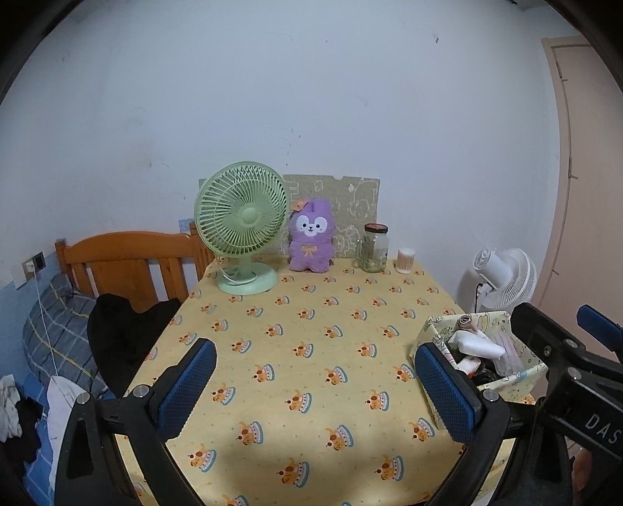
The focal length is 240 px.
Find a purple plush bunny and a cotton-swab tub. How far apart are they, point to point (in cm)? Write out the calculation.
Purple plush bunny: pixel (311, 236), depth ≈ 69.4 cm
Cotton-swab tub: pixel (406, 259), depth ≈ 71.9 cm
Difference in the image plane ≈ 30.5 cm
Depth difference = 71.9 - 69.4 = 2.5 cm
Straight-line distance = √(difference in the image plane² + depth difference²) = √(30.5² + 2.5²) = 30.6 cm
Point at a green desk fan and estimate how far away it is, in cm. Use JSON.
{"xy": [241, 222], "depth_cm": 47.6}
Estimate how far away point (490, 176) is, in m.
0.721
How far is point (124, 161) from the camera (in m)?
0.615
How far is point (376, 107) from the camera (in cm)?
62.5
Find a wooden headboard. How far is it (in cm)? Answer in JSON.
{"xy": [129, 260], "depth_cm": 74.6}
